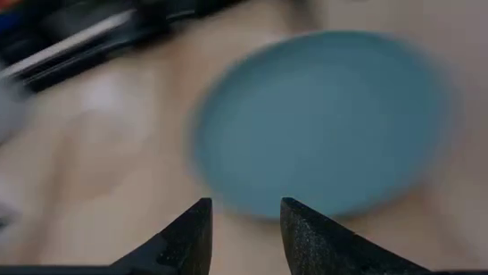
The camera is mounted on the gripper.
The lateral and vertical move bringing the gripper in line with the plate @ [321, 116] is 0.067 m right and 0.011 m up.
Looking down the gripper's axis, the fingertips are behind the plate by 0.137 m.
